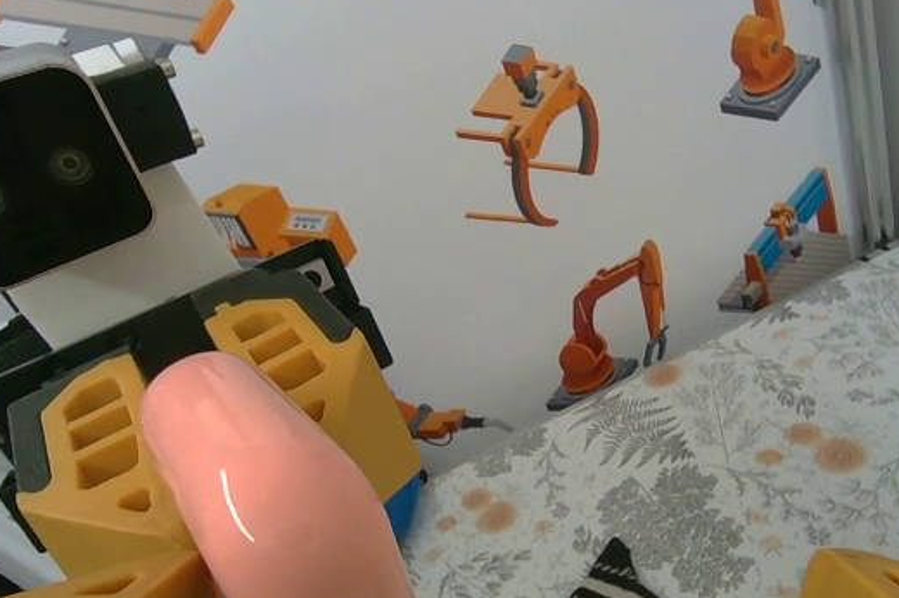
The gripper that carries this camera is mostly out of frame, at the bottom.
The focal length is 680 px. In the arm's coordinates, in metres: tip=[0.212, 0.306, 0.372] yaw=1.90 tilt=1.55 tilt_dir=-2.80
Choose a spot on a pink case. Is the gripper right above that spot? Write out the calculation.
Pink case: at (289, 528)
Spot straight below the gripper: below the picture
Error right in the picture ≈ -0.019 m
Error up in the picture ≈ -0.006 m (as if seen from straight overhead; perspective puts the point's pixel above the landing spot)
Picture right, in the arm's axes = (cos(yaw), sin(yaw)) = (cos(1.90), sin(1.90)) = (-0.323, 0.946)
Picture up, in the arm's axes = (-sin(yaw), cos(yaw)) = (-0.946, -0.323)
Move = error right * picture right + error up * picture up = -0.019 * (-0.323, 0.946) + (-0.006) * (-0.946, -0.323) = (0.012, -0.016) m
Goal = tip + move = (0.212, 0.306) + (0.012, -0.016) = (0.224, 0.290) m
Length of the move = sqrt(0.012^2 + (-0.016)^2) = 0.02000 m
Lined up (within 0.02 m)? 0.02000 >= 0.02, so no
